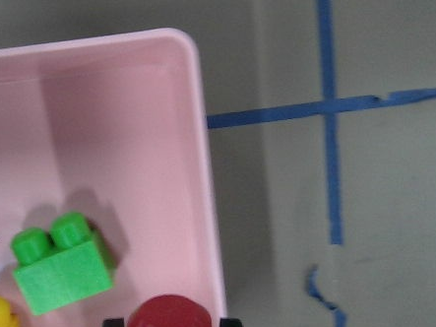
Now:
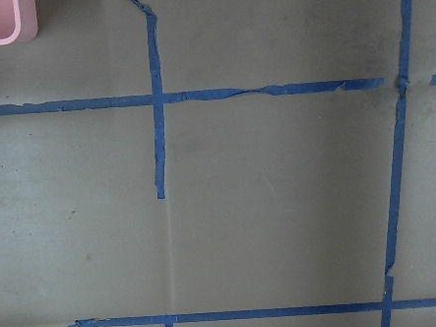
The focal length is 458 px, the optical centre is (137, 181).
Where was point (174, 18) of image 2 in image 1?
[364, 314]
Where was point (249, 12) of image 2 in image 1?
out of view
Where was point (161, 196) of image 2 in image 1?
out of view
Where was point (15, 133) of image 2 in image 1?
out of view
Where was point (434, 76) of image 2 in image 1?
out of view
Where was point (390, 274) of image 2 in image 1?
out of view
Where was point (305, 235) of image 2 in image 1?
out of view
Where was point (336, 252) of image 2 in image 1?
out of view
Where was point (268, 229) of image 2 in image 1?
out of view
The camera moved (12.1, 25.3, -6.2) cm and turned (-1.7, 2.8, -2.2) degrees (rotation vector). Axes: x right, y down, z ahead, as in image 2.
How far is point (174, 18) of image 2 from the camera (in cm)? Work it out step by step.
Same point in image 1: (364, 314)
Lens distortion: small
Without the rotation = (364, 314) rotated by (1.7, -2.8, 2.2) degrees = (330, 305)
Shift in y = 305 - 18 = 287 px
Pixels from centre = 305 - 181 = 124 px
Depth = (focal length · move down - pixels from centre · move ahead) / shift = (458 · 25.3 - 124 · (-6.2)) / 287 = (11587.4 - (-768.8)) / 287 = 12356.2 / 287 = 43.1 cm
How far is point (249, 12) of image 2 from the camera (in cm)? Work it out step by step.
Same point in image 1: out of view, so can't triangulate
Depth ≈ 43.0 cm
